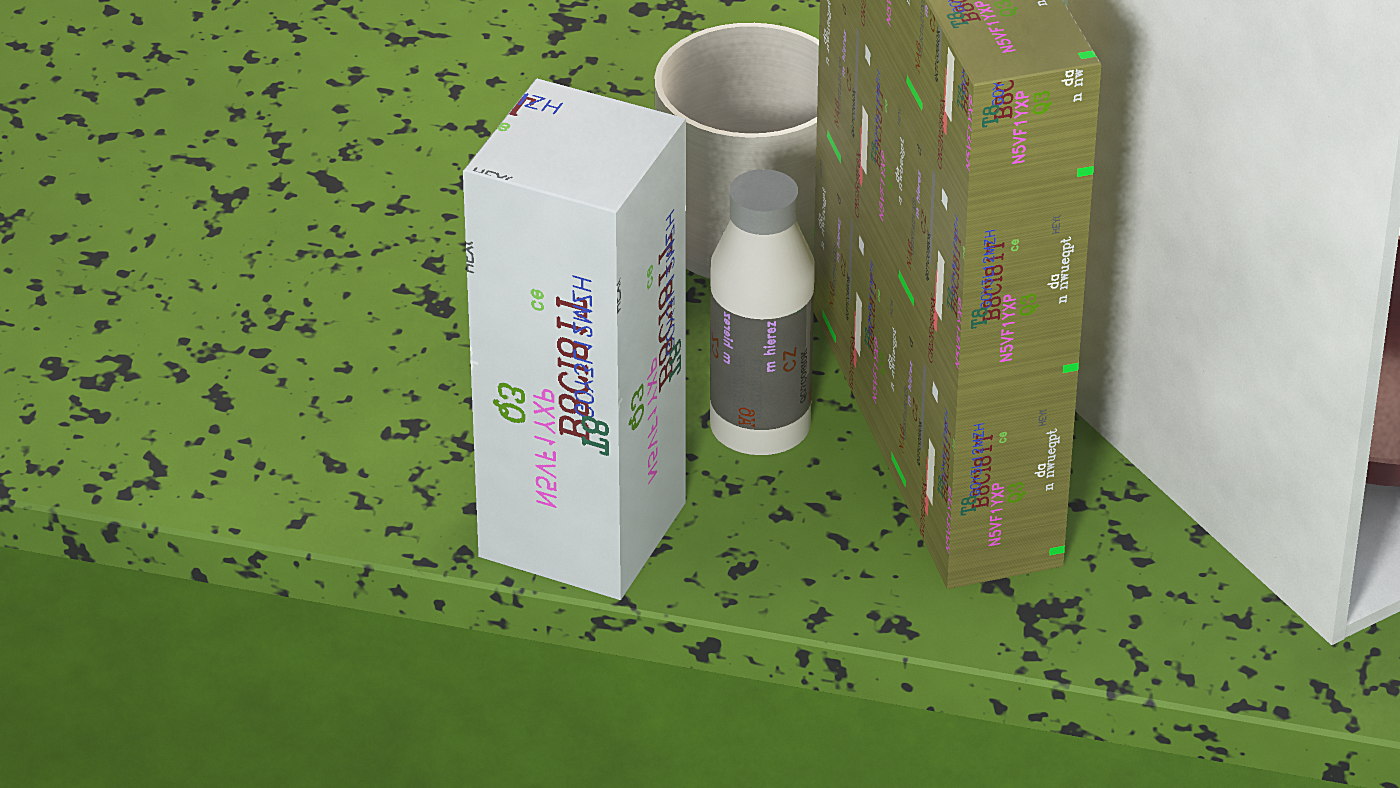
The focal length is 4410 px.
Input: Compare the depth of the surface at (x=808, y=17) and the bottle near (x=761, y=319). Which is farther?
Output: surface at (x=808, y=17)
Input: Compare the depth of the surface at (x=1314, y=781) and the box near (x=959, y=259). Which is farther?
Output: surface at (x=1314, y=781)
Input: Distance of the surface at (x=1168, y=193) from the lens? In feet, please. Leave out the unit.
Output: 6.2
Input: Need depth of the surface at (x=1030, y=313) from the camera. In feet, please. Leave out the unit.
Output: 6.0
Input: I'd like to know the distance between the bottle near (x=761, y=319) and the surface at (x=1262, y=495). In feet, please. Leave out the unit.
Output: 0.8
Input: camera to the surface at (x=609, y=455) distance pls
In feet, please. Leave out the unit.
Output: 6.1
